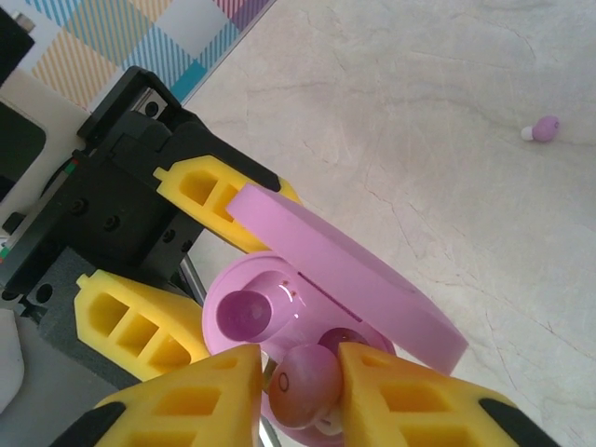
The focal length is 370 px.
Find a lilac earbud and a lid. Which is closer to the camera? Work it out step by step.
Lilac earbud: at (545, 130), depth ≈ 29.8 cm
Lid: at (358, 281), depth ≈ 6.7 cm
Compare the depths: 6.7 < 29.8
Answer: lid
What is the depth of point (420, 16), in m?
0.403
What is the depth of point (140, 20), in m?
0.532
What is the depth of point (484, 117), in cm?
33.9
